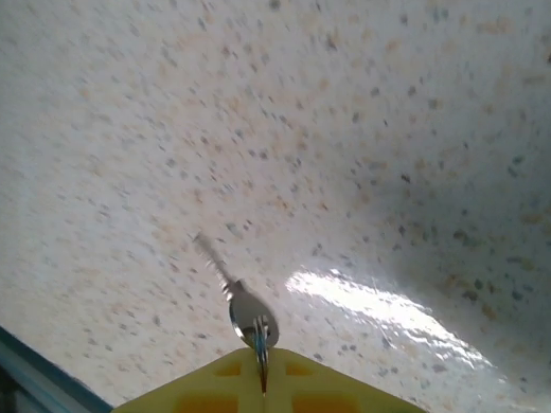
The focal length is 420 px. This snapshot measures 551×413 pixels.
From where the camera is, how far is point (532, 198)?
0.097 meters

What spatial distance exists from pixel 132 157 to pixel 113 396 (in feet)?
0.425

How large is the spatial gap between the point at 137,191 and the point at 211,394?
12.6 cm

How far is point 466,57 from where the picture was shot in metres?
0.101

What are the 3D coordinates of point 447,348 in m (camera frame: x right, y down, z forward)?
(0.046, 0.039, 0.112)

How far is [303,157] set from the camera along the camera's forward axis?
5.11 inches

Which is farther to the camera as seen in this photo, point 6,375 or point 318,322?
point 6,375

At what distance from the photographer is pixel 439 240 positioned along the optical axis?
0.361 ft

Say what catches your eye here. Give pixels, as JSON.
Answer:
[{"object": "small silvery key", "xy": [249, 318]}]

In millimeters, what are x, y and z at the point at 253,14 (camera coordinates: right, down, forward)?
(-7, -61, 133)

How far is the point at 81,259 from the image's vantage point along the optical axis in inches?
8.42

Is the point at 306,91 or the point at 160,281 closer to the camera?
the point at 306,91

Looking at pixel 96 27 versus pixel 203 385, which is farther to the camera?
pixel 96 27

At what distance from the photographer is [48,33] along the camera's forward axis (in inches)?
7.99

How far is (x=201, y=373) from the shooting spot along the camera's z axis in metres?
0.077

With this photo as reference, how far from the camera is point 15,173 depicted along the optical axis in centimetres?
24.4

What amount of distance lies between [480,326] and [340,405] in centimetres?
5.5
